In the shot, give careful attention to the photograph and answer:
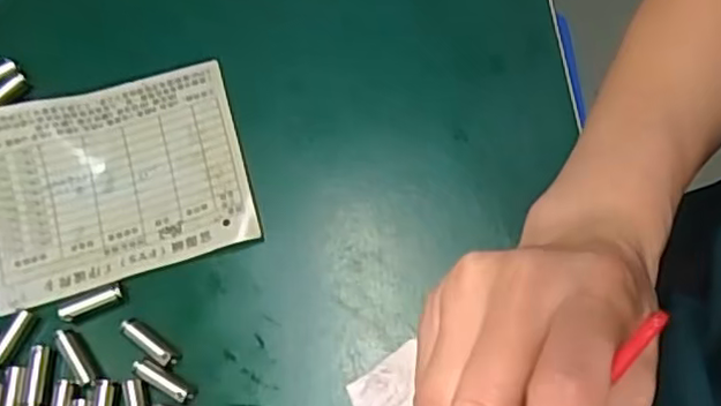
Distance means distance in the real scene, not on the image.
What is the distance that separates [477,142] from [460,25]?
0.059 meters

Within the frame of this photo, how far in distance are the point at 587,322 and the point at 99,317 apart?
211 mm

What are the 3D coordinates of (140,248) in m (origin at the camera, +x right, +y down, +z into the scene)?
(-0.088, 0.020, 0.315)

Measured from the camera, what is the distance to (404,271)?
29.7cm

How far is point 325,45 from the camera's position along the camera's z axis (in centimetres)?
34.0

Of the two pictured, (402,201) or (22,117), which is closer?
(402,201)

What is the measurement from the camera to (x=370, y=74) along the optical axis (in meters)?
0.331

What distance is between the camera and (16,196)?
331mm

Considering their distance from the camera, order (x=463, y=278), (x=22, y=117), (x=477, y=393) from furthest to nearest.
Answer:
(x=22, y=117) > (x=463, y=278) > (x=477, y=393)

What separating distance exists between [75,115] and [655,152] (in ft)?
0.807

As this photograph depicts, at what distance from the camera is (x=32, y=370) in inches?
11.73

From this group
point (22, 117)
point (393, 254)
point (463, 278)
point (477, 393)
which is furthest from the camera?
point (22, 117)

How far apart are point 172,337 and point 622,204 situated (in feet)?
0.601

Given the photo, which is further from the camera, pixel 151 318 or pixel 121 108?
pixel 121 108

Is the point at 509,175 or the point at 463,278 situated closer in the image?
the point at 463,278

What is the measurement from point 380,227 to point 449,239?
0.097 feet

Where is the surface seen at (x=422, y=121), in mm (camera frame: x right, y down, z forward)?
(29, -35, 319)

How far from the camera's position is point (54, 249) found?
32.1cm

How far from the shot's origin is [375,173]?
313 millimetres

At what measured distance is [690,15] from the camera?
0.292 metres

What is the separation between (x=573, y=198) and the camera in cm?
25.0

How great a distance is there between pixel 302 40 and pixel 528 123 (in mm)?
110

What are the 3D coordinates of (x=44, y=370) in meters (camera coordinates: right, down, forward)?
(-0.120, 0.066, 0.298)
